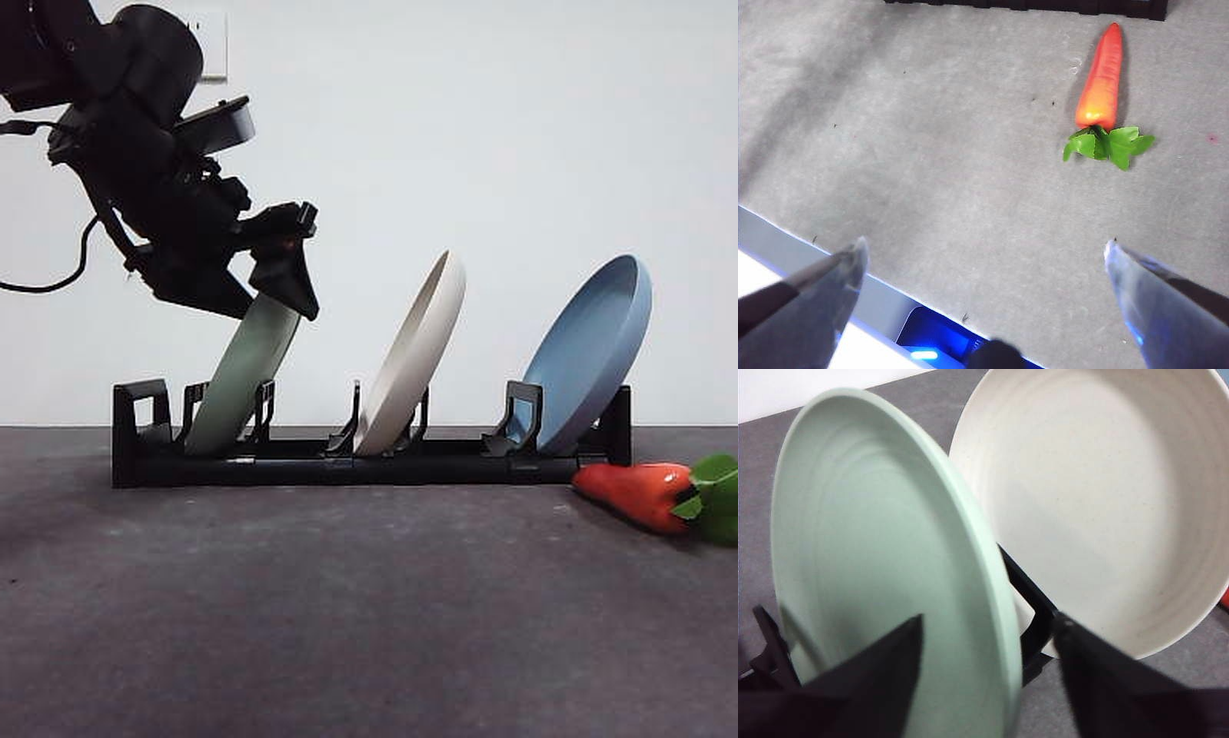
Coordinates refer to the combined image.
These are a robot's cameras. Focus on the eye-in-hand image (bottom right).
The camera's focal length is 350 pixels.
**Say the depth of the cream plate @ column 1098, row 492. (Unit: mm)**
217 millimeters

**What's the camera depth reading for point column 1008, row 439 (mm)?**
255 millimeters

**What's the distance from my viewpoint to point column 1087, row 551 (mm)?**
227 millimeters

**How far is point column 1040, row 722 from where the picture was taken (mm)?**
246 millimeters

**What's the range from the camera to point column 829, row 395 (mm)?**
152 millimeters

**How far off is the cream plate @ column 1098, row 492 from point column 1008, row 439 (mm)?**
80 millimeters

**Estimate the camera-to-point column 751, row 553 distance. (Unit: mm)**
324 millimeters

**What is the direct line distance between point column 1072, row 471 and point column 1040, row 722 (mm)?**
174 millimeters

